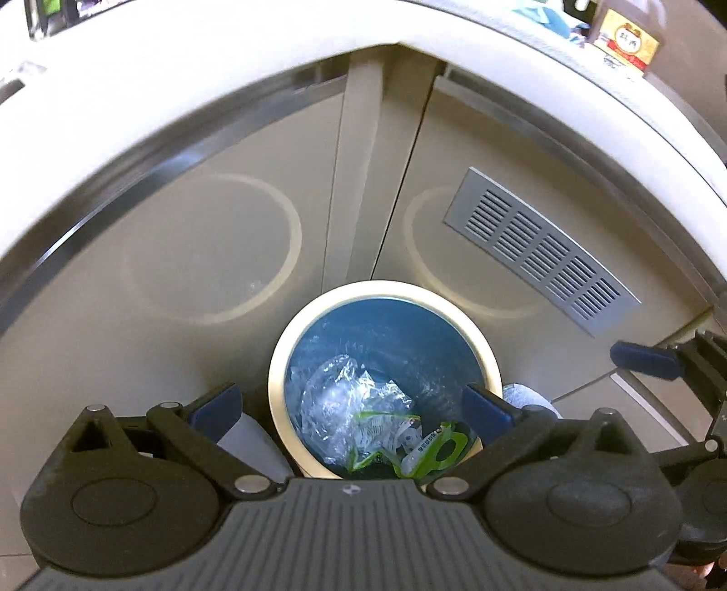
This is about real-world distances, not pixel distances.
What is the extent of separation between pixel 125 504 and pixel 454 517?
0.199 ft

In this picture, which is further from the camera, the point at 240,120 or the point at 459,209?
the point at 459,209

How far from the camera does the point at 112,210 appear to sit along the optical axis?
0.140 m

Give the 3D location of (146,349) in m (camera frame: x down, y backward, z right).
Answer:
(0.037, -0.227, -0.162)

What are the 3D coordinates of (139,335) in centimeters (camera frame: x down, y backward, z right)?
(2.4, -21.2, -15.7)

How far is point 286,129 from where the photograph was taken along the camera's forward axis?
218 mm

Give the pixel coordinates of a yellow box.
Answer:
(627, 41)

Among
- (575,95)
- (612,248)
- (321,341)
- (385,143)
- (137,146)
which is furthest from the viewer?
(321,341)

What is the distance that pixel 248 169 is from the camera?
21.5 centimetres

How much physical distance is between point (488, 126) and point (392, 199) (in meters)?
0.157

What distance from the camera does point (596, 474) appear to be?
5.2 cm

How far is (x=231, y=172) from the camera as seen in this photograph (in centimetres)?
20.2

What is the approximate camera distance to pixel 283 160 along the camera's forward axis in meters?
0.240

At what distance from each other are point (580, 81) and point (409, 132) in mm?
176

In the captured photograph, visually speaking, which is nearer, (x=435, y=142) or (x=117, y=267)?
(x=117, y=267)

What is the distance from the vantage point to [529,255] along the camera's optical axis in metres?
0.315

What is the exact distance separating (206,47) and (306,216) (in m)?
0.213

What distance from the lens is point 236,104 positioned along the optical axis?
0.162 m

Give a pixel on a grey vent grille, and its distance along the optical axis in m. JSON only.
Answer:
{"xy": [540, 250], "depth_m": 0.301}
